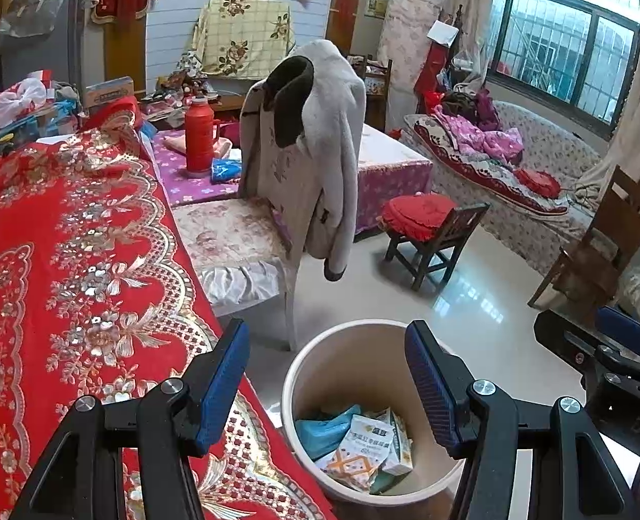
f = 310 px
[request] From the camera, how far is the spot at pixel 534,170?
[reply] 2.08 m
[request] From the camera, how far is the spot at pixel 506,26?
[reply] 2.13 m
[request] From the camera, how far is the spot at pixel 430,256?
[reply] 1.37 m
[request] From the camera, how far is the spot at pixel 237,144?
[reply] 1.52 m
